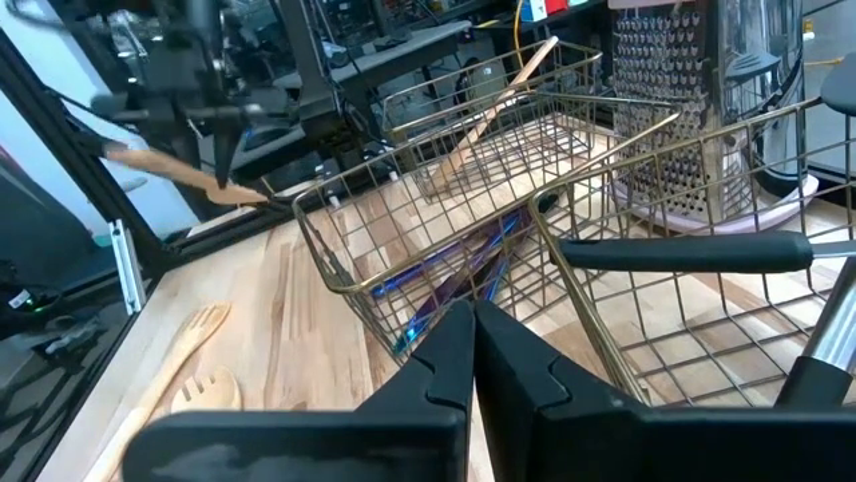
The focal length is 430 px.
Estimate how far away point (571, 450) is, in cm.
4.8
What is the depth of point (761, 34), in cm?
29.4
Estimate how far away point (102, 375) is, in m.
0.501
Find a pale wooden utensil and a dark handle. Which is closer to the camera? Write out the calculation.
Pale wooden utensil: pixel (211, 392), depth ~ 39.7 cm
Dark handle: pixel (773, 252), depth ~ 19.6 cm
Compare the depths: 19.6 < 39.7
Closer: dark handle
